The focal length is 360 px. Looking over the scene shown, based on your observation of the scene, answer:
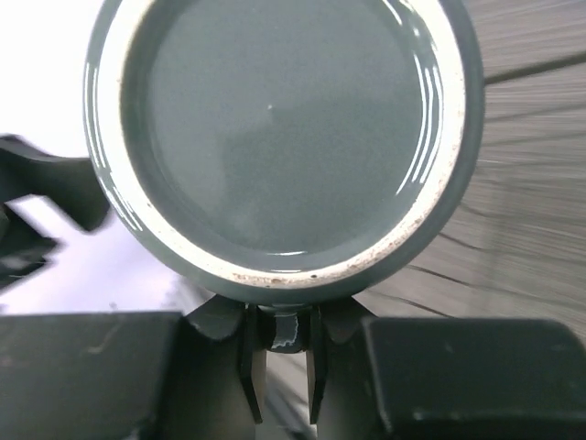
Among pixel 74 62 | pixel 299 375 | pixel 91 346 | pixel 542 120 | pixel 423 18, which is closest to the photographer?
pixel 91 346

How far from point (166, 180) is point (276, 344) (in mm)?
57

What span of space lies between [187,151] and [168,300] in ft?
2.55

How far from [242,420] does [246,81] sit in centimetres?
7.3

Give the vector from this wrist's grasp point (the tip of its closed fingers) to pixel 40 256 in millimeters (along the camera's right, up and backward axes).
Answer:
(-180, -8, -106)

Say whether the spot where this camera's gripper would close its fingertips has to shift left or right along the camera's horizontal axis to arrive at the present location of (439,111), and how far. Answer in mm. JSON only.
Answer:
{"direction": "right", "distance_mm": 35}

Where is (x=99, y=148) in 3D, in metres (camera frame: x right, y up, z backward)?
(-0.043, 0.016, -0.079)

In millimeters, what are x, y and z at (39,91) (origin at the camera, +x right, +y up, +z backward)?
(-421, 212, -586)

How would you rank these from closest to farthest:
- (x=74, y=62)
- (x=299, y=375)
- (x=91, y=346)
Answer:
(x=91, y=346) < (x=299, y=375) < (x=74, y=62)

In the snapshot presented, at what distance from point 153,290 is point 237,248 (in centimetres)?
78.2

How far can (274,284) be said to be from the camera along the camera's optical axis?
0.08 m

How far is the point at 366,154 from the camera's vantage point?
81 millimetres

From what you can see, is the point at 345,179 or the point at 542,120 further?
the point at 542,120

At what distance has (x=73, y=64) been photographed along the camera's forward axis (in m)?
0.60

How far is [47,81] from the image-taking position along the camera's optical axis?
1.929 ft

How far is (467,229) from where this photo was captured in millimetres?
327

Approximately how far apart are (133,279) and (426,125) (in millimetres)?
789

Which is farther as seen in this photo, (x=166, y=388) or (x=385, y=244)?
(x=385, y=244)

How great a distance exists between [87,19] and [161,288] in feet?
1.75

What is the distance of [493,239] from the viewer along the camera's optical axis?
0.31 metres

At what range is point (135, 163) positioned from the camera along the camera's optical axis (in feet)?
0.26

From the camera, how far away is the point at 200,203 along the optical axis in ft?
0.27

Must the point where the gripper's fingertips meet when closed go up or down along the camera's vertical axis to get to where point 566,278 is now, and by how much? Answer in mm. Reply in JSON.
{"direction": "down", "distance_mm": 25}

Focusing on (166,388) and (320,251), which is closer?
(166,388)

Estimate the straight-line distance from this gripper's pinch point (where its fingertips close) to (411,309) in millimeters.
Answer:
236

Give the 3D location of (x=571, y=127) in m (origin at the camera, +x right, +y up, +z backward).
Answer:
(0.225, 0.074, -0.287)

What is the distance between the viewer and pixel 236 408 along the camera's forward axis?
0.216 ft
